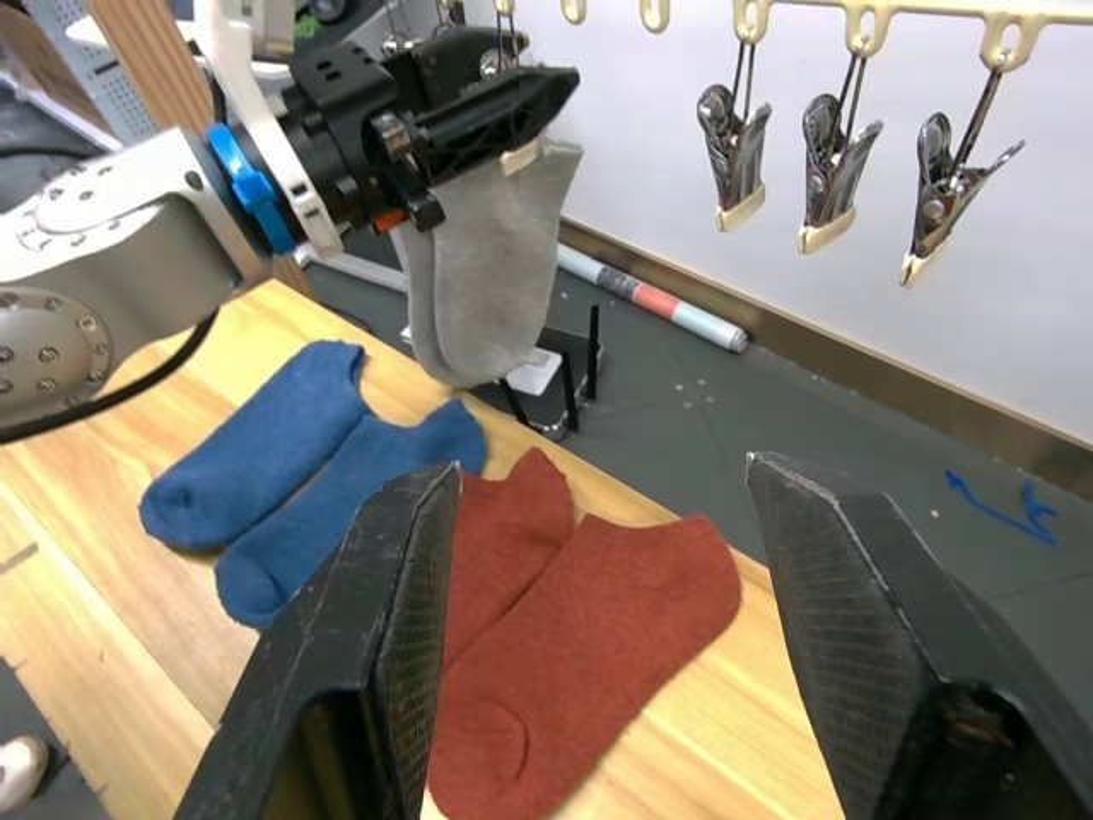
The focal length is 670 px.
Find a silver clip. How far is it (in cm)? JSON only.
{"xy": [735, 137], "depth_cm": 24.4}
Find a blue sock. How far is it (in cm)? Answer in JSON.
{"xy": [267, 564], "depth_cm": 38.1}
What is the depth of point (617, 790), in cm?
29.2
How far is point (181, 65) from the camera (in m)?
0.506
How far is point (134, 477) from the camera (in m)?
0.441
